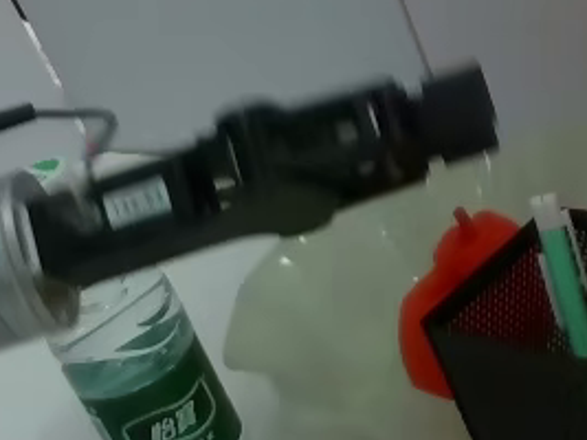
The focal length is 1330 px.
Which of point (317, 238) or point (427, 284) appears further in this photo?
point (317, 238)

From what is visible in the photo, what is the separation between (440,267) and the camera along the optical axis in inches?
22.78

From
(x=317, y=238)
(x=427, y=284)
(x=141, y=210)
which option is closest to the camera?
(x=141, y=210)

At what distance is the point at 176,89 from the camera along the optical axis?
965mm

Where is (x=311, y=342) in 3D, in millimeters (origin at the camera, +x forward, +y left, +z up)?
(644, -9, -59)

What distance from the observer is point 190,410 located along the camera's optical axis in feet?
1.852

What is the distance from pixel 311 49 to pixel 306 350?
0.853 feet

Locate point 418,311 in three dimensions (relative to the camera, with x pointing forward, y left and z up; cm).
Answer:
(58.2, -5.4, -4.0)

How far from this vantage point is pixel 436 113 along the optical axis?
0.422 m

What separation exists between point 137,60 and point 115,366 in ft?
1.538

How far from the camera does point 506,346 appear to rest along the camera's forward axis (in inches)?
16.86

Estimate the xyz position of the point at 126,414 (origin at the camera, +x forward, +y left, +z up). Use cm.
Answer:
(55.7, 7.0, -8.3)

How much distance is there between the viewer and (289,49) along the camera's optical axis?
84.9cm

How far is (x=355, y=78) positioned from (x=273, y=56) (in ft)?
0.224

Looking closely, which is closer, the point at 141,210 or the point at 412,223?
the point at 141,210

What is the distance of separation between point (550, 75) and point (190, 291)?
0.808 ft

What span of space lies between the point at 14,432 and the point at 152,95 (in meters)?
0.340

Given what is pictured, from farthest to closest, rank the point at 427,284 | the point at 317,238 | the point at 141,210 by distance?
the point at 317,238, the point at 427,284, the point at 141,210

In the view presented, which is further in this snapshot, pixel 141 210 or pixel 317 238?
pixel 317 238

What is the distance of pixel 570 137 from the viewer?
2.171 feet

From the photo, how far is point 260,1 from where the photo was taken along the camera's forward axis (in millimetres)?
839

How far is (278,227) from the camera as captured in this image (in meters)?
0.435

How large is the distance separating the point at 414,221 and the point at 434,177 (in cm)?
2.5
